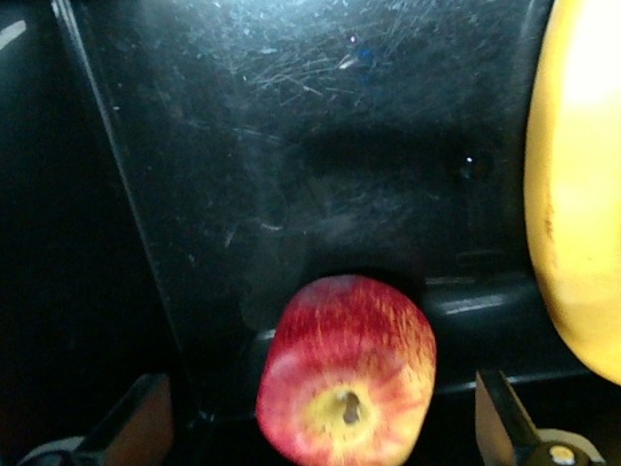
### Scanning this image right to left, as in Arabic, would you reach the banana at (x=593, y=154) after or before the centre? Return JSON.
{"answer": "before"}

### A curtain is lowered over the photo from its top edge. Which of the banana at (x=593, y=154) or the red-yellow apple at (x=348, y=394) gets covered first? Return JSON.
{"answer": "the banana"}

### From the camera's view, the space between the red-yellow apple at (x=348, y=394) and the banana at (x=593, y=154) lies on which side of the red-yellow apple at (x=348, y=394), left or right? Return JSON.
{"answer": "right"}

